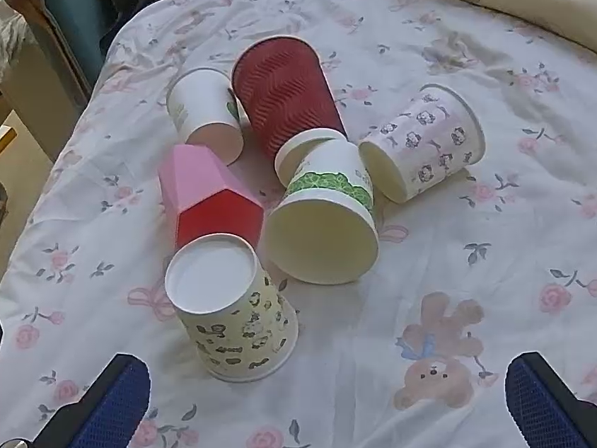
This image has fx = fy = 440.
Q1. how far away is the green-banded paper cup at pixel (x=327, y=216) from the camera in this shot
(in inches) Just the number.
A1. 10

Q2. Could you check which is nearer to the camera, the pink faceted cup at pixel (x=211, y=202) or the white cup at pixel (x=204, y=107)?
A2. pink faceted cup

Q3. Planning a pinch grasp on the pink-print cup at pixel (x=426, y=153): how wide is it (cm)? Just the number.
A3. 6

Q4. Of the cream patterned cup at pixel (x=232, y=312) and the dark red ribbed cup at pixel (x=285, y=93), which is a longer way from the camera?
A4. dark red ribbed cup

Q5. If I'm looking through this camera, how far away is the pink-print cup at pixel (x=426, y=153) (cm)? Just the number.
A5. 28

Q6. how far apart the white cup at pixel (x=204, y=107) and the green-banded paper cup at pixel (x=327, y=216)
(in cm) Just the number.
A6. 18

